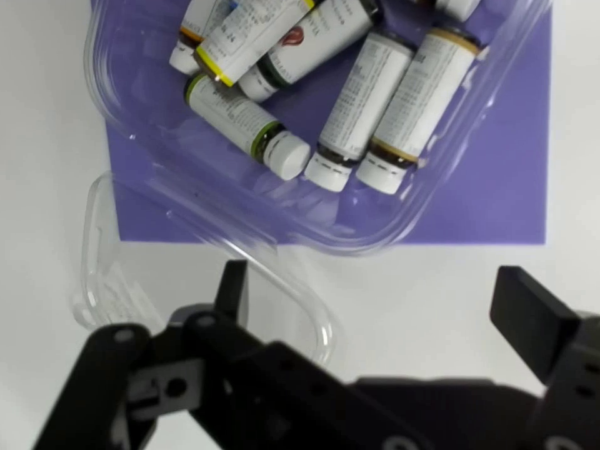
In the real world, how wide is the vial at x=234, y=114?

24 mm

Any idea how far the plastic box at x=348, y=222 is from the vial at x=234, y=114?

86 mm

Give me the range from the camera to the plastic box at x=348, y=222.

258 mm

